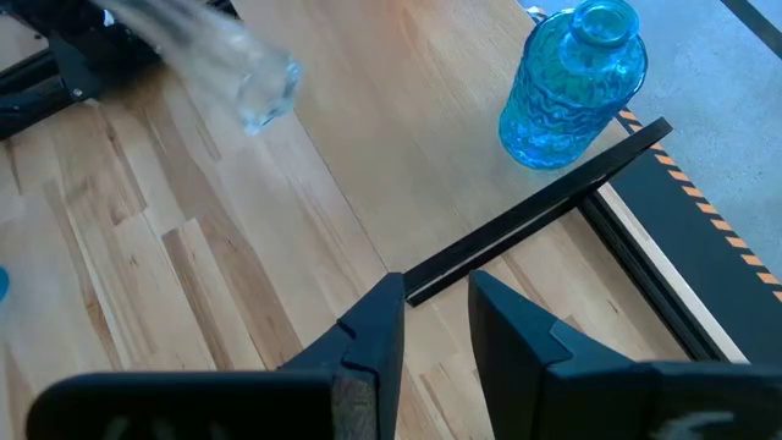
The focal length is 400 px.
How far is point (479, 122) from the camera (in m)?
0.293
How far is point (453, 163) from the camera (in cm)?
28.7
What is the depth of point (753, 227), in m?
1.210
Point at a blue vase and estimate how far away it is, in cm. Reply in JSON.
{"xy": [582, 66], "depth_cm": 19.1}
